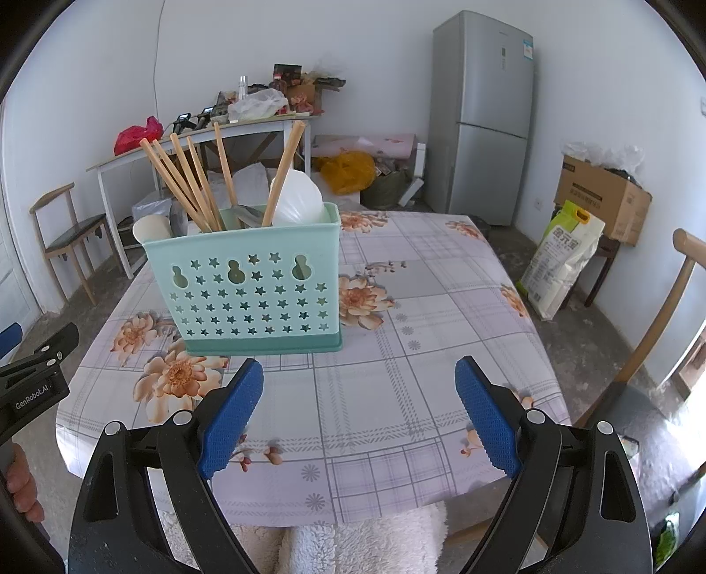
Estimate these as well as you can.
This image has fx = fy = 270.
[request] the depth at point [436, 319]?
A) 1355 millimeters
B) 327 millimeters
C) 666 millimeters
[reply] B)
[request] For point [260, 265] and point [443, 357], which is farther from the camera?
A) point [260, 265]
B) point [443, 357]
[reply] B)
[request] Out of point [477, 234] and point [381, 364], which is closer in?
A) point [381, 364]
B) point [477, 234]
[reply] A)
